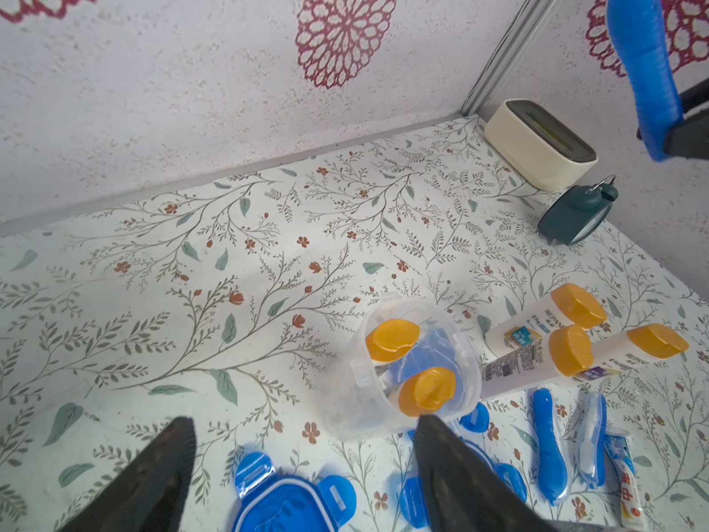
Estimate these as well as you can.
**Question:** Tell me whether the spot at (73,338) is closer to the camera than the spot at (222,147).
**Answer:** Yep

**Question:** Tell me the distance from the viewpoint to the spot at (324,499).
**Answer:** 251 mm

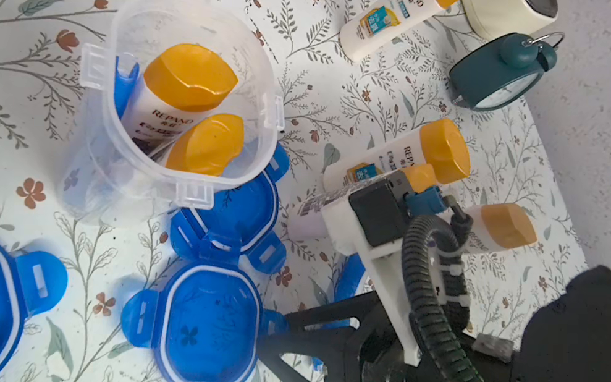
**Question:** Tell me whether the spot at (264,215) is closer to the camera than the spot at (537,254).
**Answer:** Yep

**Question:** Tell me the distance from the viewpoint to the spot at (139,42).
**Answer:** 169 mm

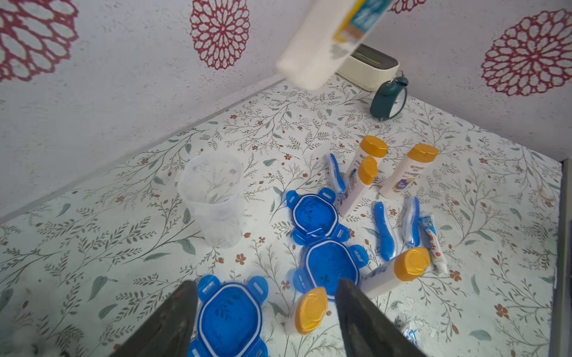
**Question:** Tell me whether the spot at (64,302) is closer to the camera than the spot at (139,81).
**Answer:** Yep

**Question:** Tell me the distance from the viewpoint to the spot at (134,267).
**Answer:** 309 mm

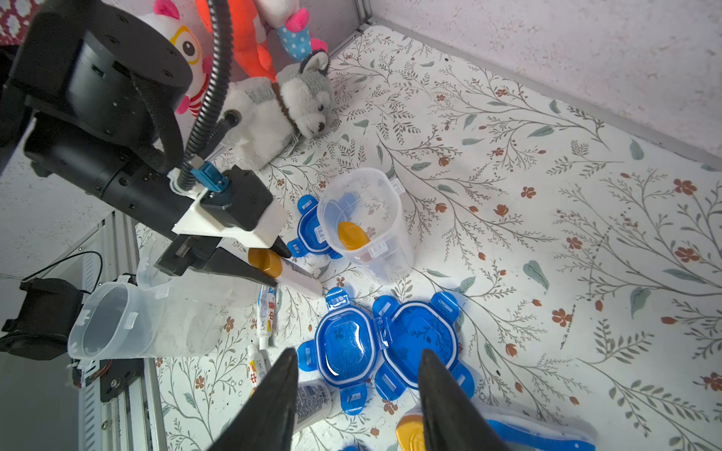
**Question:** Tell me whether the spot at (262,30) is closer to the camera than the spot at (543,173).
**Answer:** Nope

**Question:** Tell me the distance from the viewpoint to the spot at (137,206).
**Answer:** 200 mm

